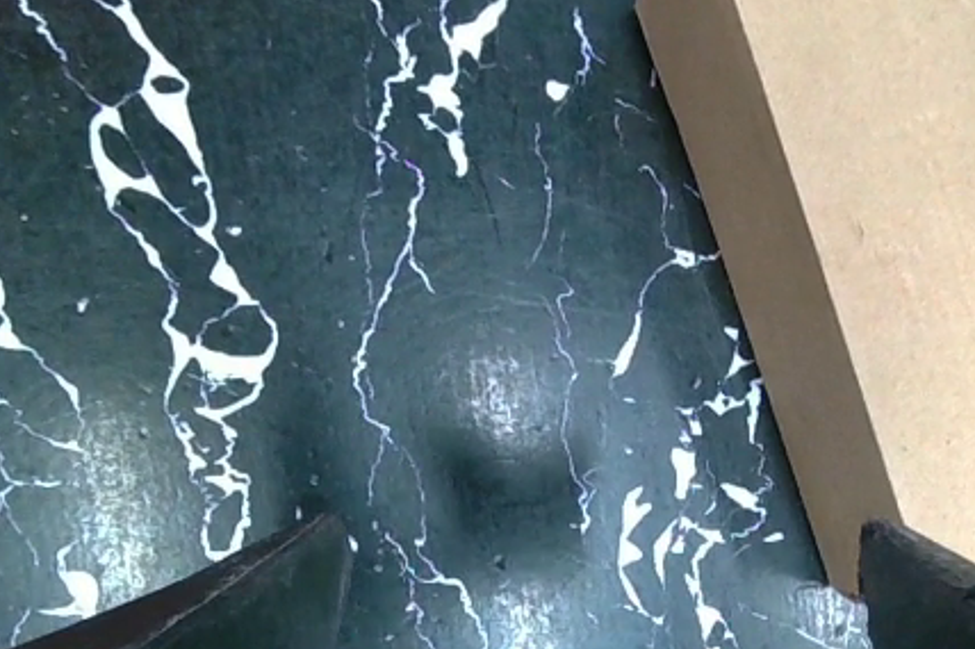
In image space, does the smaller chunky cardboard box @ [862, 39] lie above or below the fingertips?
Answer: above
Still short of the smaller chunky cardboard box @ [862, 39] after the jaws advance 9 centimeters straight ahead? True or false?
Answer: true
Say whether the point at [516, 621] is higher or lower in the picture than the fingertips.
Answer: lower
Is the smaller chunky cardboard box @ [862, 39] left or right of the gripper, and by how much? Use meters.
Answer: right 0.06 meters
